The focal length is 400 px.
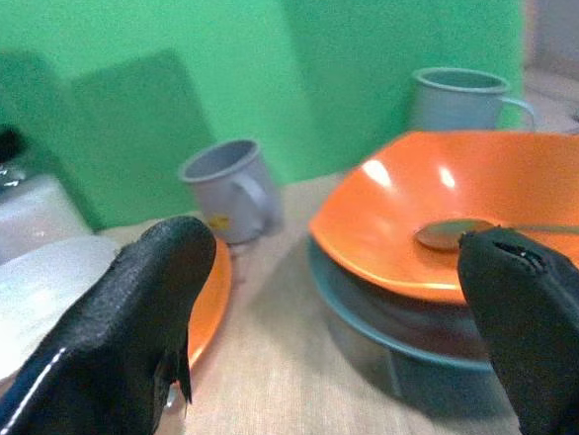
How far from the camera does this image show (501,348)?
8.2 centimetres

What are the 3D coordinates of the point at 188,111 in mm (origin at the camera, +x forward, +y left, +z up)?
(433, 107, 113)

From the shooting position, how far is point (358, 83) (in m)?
0.416

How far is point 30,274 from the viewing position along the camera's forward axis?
352 millimetres

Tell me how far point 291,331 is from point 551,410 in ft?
0.744

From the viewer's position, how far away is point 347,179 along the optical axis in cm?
32.6

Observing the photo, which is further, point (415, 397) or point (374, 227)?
point (374, 227)

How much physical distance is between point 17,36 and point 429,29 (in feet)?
1.315

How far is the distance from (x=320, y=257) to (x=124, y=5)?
11.98 inches

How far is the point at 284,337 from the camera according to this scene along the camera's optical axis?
283mm

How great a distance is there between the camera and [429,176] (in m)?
0.336

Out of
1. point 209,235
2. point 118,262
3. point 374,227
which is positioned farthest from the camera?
point 374,227

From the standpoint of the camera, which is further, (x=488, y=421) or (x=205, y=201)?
(x=205, y=201)

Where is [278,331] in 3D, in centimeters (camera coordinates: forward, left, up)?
(28.9, 0.8, -8.0)

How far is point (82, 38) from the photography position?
1.305ft

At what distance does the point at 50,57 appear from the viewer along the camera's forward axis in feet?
1.338

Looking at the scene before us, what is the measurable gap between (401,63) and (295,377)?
0.316 m
